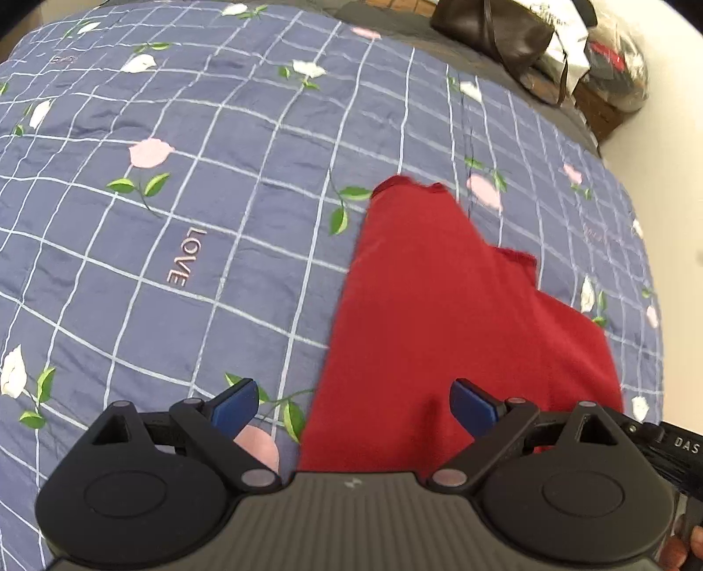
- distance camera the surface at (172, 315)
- approximately 22.6 cm
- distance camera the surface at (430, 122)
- approximately 36.8 cm
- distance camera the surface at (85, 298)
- approximately 20.6 cm
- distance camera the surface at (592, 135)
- approximately 68.2 cm
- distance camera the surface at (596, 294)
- approximately 37.5 cm
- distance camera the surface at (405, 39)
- approximately 52.6 cm
